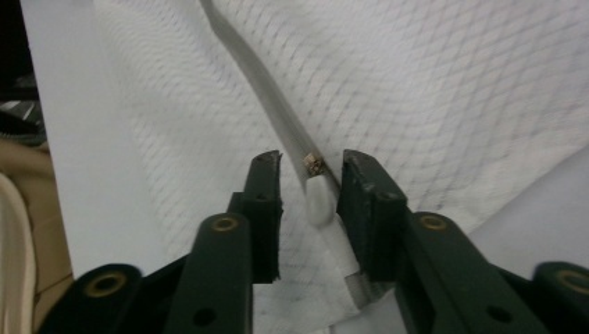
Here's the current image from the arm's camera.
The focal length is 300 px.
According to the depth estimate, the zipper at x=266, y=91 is 0.145 metres from the camera.
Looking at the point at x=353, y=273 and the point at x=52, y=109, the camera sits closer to the point at x=353, y=273.
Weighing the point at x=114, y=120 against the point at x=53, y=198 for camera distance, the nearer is the point at x=114, y=120.
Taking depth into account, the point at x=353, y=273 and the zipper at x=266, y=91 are 0.092 metres apart.
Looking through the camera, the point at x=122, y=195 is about 0.160 metres away.
